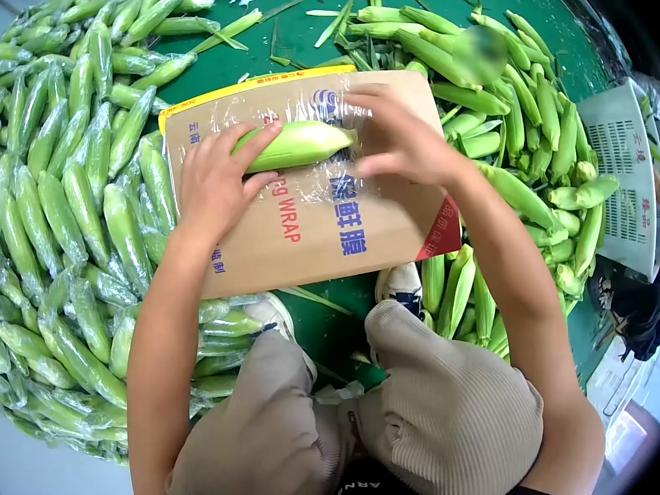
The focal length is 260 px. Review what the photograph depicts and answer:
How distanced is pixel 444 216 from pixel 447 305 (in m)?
0.25

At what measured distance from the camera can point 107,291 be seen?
338 mm

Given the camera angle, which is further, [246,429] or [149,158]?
[149,158]

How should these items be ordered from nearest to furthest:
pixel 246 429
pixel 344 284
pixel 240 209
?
1. pixel 246 429
2. pixel 240 209
3. pixel 344 284

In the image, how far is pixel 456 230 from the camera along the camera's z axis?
377mm

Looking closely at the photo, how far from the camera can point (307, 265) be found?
0.37 m

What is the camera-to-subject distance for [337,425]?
1.184 feet

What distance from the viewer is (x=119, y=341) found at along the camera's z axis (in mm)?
295

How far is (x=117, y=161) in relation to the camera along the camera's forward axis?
382 millimetres

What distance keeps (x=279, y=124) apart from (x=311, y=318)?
0.44m

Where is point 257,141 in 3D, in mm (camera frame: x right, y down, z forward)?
(-83, -124, 275)

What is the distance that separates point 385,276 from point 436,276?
11.4cm

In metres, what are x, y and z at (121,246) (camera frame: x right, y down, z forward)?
(-0.350, -0.003, 0.337)

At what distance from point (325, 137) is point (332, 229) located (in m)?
0.13

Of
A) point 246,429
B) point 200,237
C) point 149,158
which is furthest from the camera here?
point 149,158

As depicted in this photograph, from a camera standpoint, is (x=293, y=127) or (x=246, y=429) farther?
(x=293, y=127)

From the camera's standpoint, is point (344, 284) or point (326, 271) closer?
point (326, 271)

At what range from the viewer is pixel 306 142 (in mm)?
295

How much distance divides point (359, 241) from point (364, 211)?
42 mm

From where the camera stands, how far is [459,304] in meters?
0.51

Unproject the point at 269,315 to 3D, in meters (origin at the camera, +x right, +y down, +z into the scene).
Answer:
(-0.129, 0.147, 0.534)

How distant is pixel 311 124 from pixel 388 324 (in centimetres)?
29.3

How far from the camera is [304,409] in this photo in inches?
11.50
